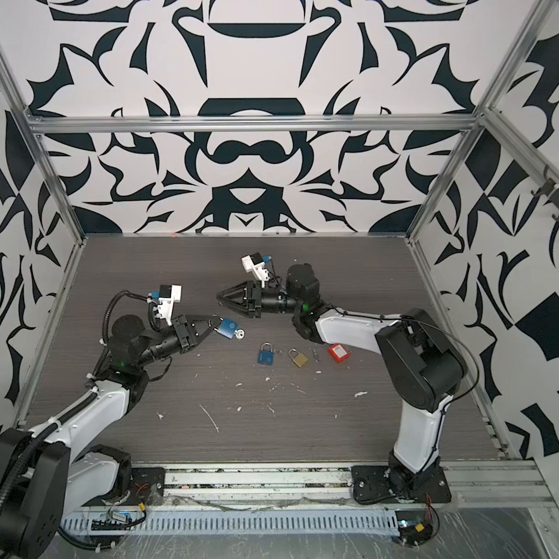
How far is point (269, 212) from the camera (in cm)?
121.8
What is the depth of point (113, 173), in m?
1.090
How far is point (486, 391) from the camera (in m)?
0.947
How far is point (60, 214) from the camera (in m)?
1.170
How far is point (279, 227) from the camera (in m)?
1.264
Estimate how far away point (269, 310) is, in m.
0.797
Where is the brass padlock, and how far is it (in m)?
(300, 359), 0.947 m
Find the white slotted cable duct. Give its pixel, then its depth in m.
(256, 522), 0.719 m
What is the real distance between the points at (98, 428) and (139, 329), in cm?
17.0
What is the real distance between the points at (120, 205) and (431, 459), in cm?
107.7
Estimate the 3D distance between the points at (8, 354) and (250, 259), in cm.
66.4
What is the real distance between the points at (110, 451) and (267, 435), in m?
0.355
